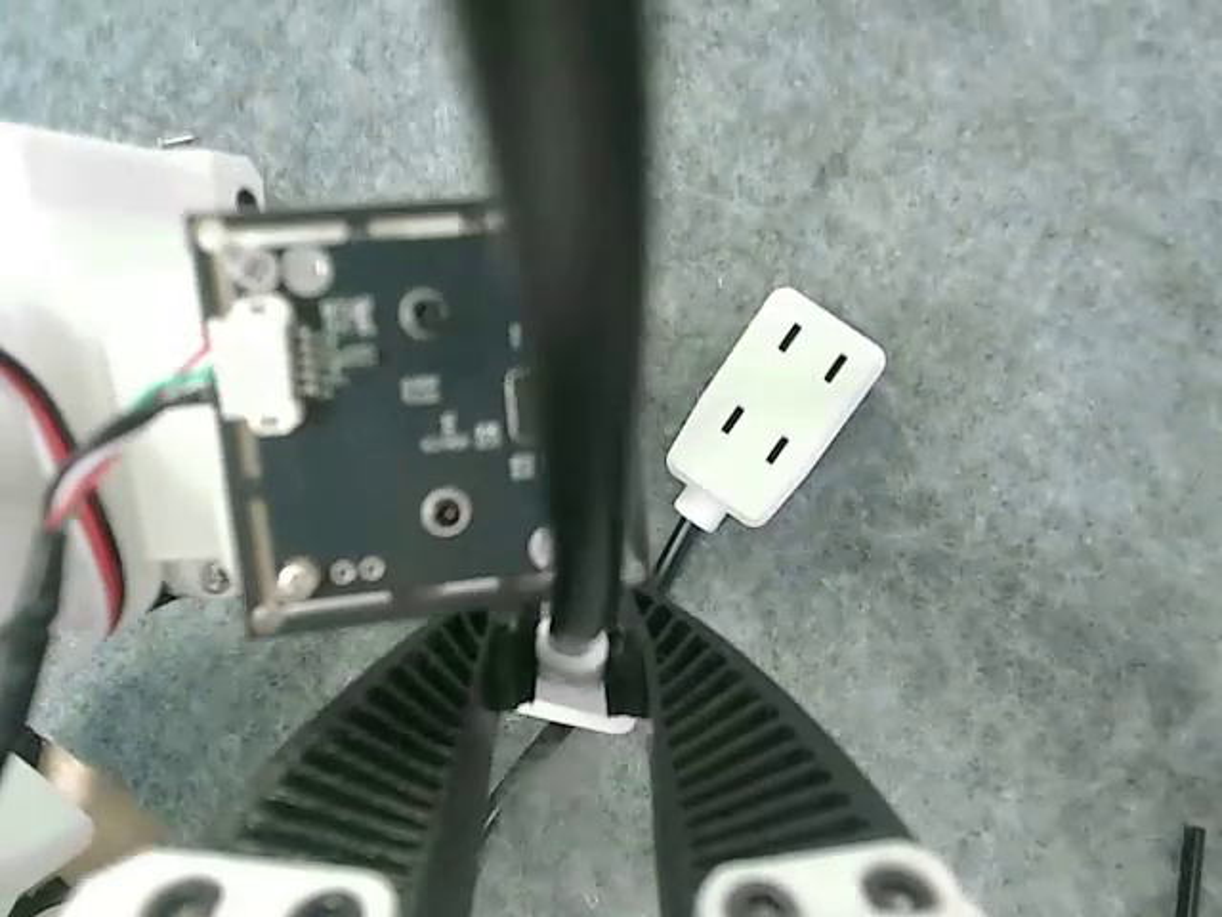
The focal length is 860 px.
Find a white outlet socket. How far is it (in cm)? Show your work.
Location: (772, 405)
Edge pixels: (693, 522), (836, 319)
Size in the image = sqrt((836 - 693)^2 + (522 - 319)^2) = 248 px
Physical size: about 5.6 cm
Depth = focal length * physical size / size in the image = 860 * 5.6 / 248 = 19.4 cm
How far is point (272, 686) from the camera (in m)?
0.216
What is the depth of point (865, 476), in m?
0.211
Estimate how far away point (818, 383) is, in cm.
19.3
